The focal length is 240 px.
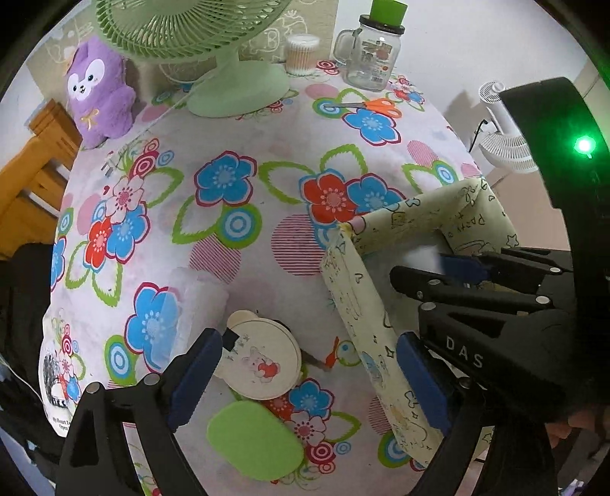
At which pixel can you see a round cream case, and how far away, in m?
[263,362], 0.183 m

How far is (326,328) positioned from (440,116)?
42.5 cm

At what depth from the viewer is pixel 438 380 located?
0.070m

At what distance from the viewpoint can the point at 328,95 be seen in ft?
0.986

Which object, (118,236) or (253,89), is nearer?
(118,236)

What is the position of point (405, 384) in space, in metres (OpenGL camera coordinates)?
(0.054, -0.065, -0.110)

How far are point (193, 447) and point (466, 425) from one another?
24.4 centimetres

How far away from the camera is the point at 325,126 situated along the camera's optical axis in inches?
10.91

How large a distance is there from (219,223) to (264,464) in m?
0.248

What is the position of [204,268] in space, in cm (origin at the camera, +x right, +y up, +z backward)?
(-10.1, -0.1, -21.5)

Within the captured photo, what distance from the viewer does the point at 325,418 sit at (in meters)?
0.185

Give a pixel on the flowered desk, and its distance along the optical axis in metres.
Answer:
(228, 190), 0.240 metres

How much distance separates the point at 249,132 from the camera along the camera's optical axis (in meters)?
0.266

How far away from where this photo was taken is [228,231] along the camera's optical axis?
0.744 ft

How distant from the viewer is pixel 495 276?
4.65 inches

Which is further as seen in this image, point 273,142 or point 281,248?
point 273,142

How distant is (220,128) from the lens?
267 mm

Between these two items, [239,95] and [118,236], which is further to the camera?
[239,95]

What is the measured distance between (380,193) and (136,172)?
1.069 ft
